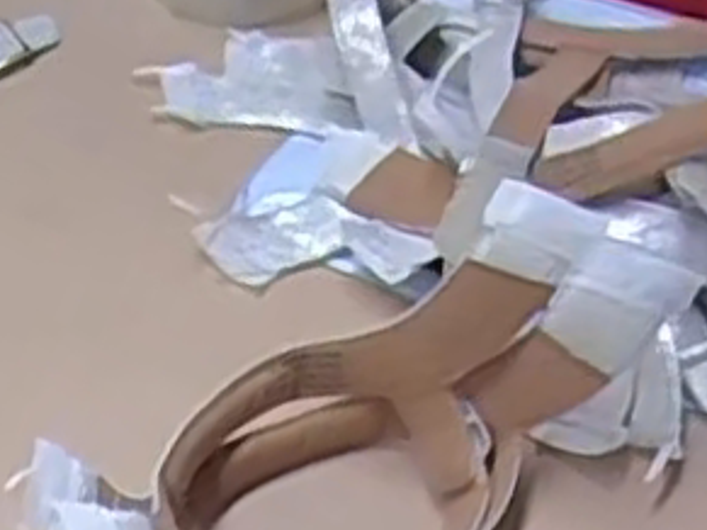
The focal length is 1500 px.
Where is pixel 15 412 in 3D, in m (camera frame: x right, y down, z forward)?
(-0.117, 0.051, 0.512)

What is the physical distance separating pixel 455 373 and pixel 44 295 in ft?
0.553

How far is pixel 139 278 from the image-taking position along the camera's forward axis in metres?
0.563

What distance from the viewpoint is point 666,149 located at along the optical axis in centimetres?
53.5

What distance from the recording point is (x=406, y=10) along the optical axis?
2.120ft

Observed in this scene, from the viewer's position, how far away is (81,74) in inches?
25.49

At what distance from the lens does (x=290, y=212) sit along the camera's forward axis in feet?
1.902

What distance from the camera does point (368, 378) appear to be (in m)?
0.483

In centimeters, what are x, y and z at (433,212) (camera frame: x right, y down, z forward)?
(2.9, -2.0, 58.0)

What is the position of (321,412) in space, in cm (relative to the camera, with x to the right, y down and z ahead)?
(-1.1, 4.8, 49.1)

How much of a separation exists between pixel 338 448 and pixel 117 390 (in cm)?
8.3

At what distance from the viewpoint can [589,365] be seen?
1.530 ft

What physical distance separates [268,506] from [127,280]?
126mm

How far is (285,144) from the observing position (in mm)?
615

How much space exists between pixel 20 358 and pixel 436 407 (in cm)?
15.6

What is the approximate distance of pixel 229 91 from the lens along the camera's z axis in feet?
2.109
